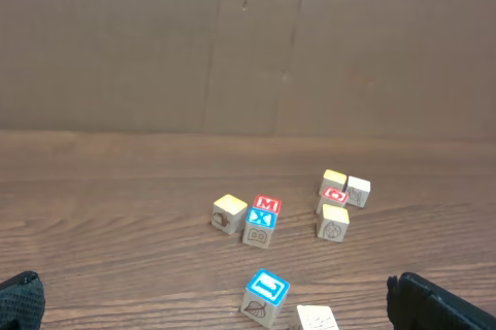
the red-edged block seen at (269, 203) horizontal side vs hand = right
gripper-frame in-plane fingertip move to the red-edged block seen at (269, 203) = 6.8 cm right, 13.7 cm down
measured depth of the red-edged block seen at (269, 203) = 39.8 cm
